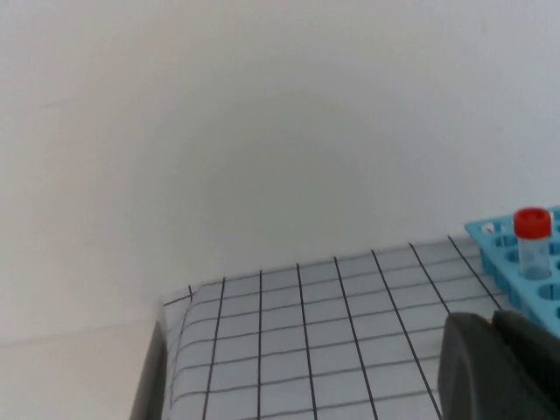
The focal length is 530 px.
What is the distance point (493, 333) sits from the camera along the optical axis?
10.0 centimetres

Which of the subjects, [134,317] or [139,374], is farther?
[134,317]

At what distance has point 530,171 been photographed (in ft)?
2.145

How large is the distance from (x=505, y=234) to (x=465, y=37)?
0.221 m

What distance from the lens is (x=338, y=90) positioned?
24.18 inches

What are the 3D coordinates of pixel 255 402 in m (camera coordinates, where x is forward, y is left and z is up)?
(0.481, 0.024, -0.169)

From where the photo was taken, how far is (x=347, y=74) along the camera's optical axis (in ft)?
1.991

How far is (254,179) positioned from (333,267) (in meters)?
0.152

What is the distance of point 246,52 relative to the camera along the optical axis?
0.596 meters

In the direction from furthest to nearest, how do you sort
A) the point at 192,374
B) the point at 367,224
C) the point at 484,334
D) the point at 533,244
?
the point at 367,224 > the point at 192,374 > the point at 533,244 > the point at 484,334

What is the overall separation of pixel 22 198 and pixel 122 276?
0.513ft

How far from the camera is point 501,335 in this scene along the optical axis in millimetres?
101

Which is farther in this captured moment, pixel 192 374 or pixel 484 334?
pixel 192 374

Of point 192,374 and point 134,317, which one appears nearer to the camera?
point 192,374

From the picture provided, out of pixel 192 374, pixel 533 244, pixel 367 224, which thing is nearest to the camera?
pixel 533 244

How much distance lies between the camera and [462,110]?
624 mm

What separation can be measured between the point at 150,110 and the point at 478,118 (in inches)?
15.05

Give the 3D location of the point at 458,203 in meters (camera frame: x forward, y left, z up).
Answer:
(0.671, -0.222, 0.014)

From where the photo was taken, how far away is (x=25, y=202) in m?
0.663

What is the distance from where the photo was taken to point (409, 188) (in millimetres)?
663

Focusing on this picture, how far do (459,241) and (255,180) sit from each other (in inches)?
10.69

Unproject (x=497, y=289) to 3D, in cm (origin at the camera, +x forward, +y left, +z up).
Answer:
(57.3, -23.0, -8.0)

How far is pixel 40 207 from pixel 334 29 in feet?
1.360
